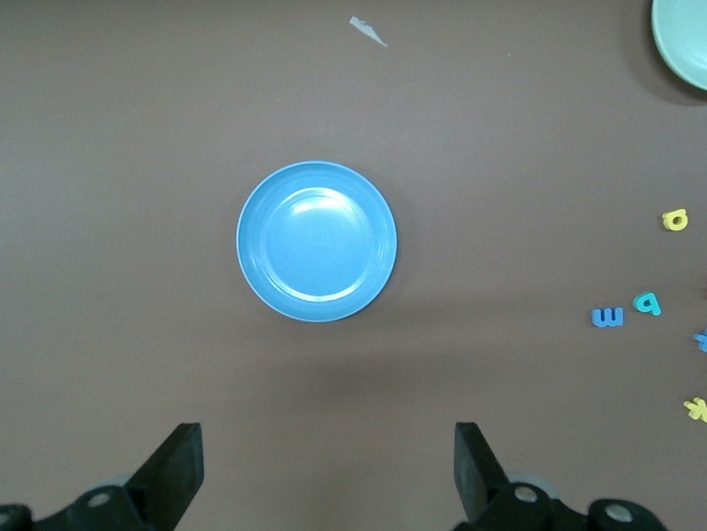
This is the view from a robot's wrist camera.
the depth at the surface at (578, 28) (mm)? Number only.
=> 506
Depth reading at the surface at (214, 483) (mm)? Number only.
=> 596
need distance the surface at (214, 483) to the surface at (363, 353)
I need it in mm. Number only.
=> 284
How far into the scene is the surface at (283, 372), counting from the camera (mm)? Number only.
=> 572
Depth of the surface at (363, 353) from the viewer (mm)? Number only.
=> 565
